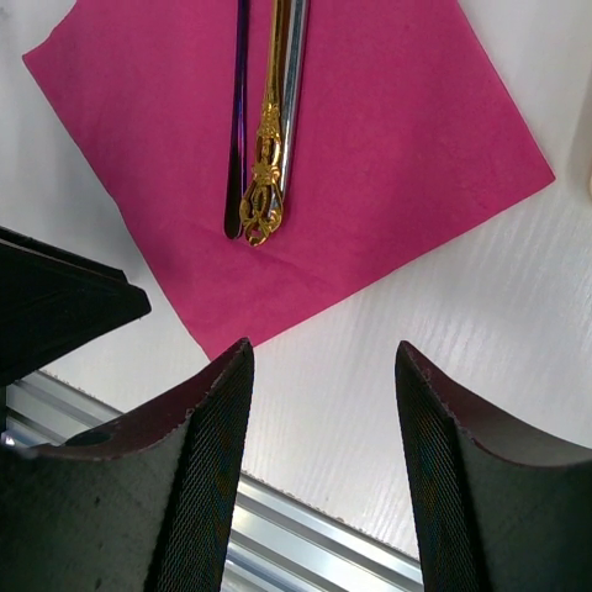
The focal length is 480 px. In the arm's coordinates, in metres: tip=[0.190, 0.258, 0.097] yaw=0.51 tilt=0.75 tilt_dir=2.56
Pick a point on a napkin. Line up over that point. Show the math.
Napkin: at (417, 148)
Going straight down, the gripper lands at: (397, 297)
Gap right in the picture ~ 0.007 m
Gap up in the picture ~ 0.066 m
Picture right, in the arm's axes = (cos(yaw), sin(yaw)) = (cos(0.51), sin(0.51)) = (0.873, 0.488)
Picture up, in the arm's axes = (-sin(yaw), cos(yaw)) = (-0.488, 0.873)
Move = gap right * picture right + gap up * picture up = 0.007 * (0.873, 0.488) + 0.066 * (-0.488, 0.873) = (-0.026, 0.061) m
Target = tip + move = (0.190, 0.258) + (-0.026, 0.061) = (0.164, 0.319) m
Length of the move = sqrt((-0.026)**2 + 0.061**2) = 0.066 m
Lined up to begin with (within 0.02 m)? 0.066 >= 0.02, so no
